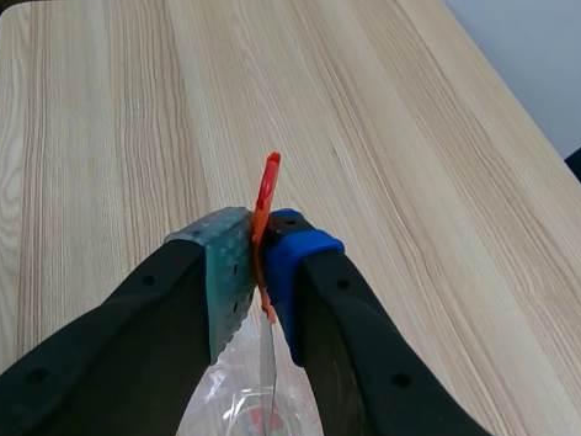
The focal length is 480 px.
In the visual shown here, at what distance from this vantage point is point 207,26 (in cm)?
61.9

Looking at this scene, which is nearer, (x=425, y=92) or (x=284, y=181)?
(x=284, y=181)

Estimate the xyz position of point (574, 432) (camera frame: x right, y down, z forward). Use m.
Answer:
(0.220, 0.167, 0.364)

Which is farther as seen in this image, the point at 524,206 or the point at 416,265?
the point at 524,206

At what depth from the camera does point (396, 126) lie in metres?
0.543

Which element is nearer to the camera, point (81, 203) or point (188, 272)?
point (188, 272)

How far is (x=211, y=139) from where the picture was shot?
510 millimetres

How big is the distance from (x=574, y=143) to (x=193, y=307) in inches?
35.12

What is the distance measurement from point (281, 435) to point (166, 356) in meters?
0.290

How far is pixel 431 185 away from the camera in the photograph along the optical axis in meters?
0.496

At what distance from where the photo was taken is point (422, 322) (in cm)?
40.8

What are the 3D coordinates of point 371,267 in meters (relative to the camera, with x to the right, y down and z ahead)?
(0.073, 0.045, 0.435)

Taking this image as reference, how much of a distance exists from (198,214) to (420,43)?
0.392m

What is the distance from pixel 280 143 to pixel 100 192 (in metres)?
0.186

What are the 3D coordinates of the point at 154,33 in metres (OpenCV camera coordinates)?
(-0.170, -0.230, 0.602)

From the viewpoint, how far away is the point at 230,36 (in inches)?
24.08

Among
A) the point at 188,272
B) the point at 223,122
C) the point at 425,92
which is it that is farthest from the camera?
the point at 425,92

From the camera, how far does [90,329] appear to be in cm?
7.4

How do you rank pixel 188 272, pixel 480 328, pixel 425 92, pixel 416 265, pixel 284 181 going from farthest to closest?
pixel 425 92 → pixel 284 181 → pixel 416 265 → pixel 480 328 → pixel 188 272

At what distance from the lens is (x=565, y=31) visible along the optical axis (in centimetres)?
69.3

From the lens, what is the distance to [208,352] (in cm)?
11.1

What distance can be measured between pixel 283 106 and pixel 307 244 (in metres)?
0.459
